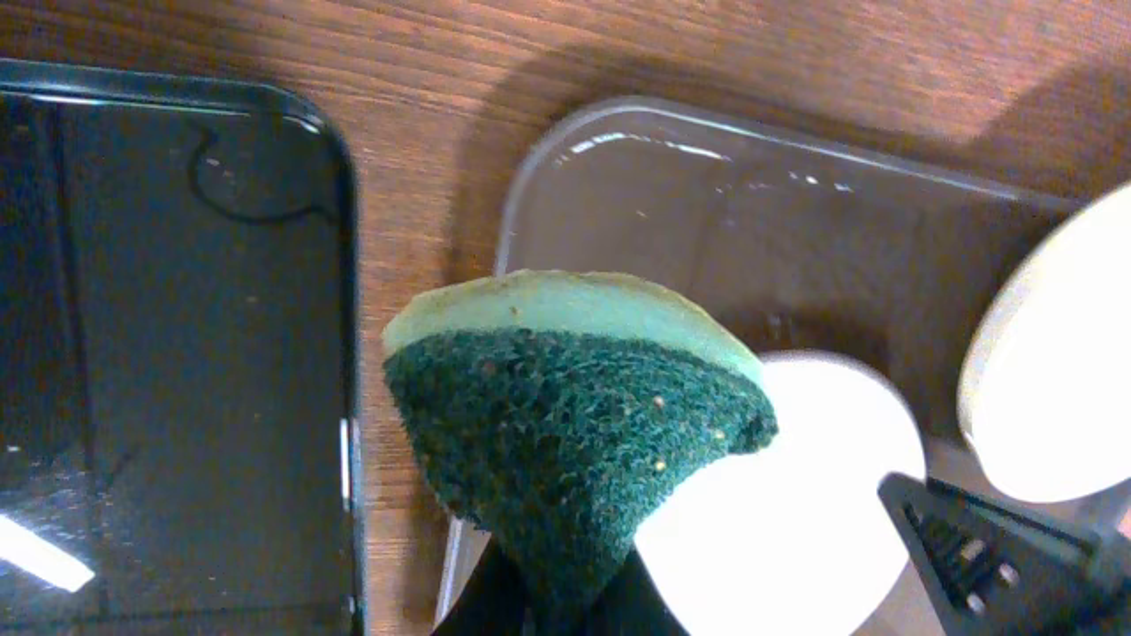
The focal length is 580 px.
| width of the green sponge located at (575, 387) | 0.045 metres |
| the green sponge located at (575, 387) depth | 0.074 metres |
